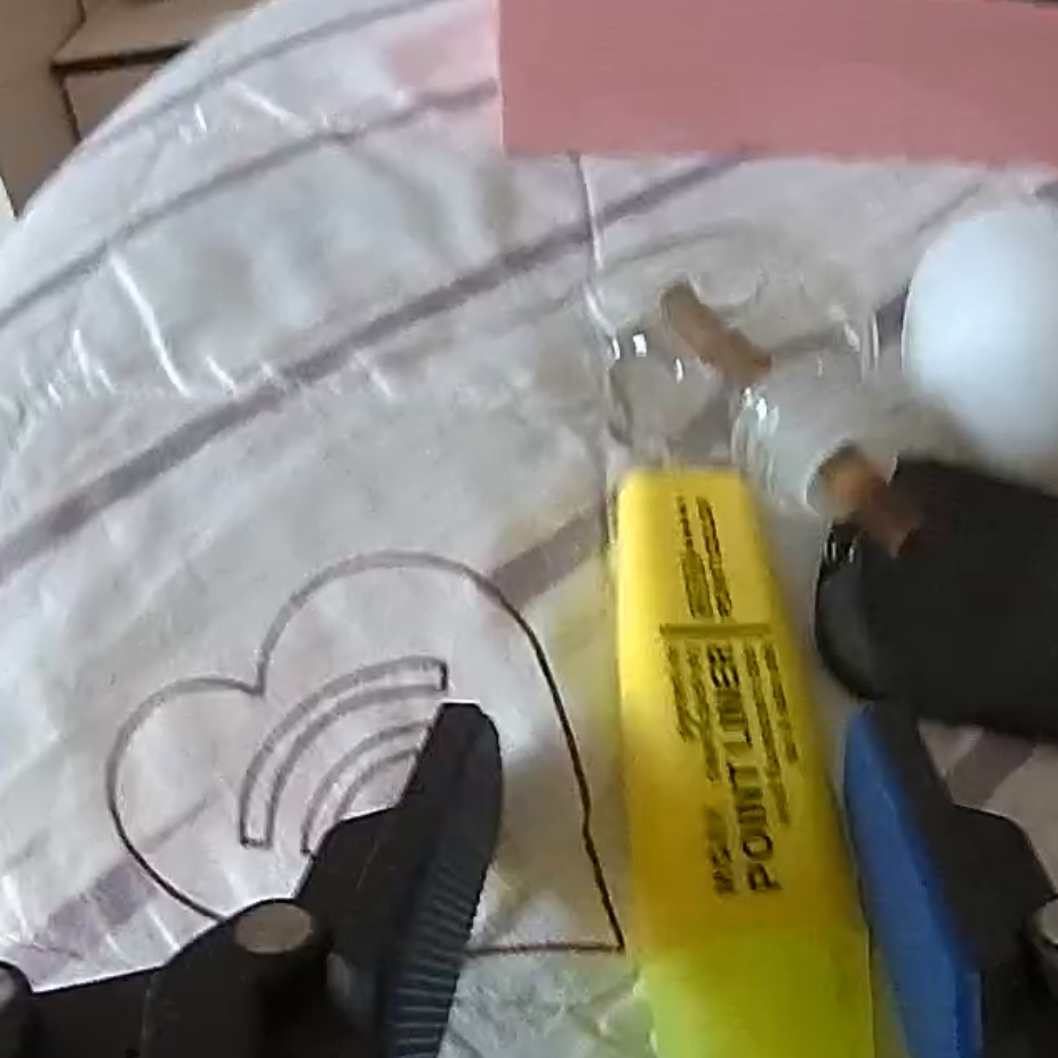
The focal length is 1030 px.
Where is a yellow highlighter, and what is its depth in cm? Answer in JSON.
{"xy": [747, 915], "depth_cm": 10.1}
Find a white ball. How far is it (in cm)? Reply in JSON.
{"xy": [1023, 344], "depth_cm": 14.2}
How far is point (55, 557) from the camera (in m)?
0.14
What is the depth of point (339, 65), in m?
0.26
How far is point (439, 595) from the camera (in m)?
0.14
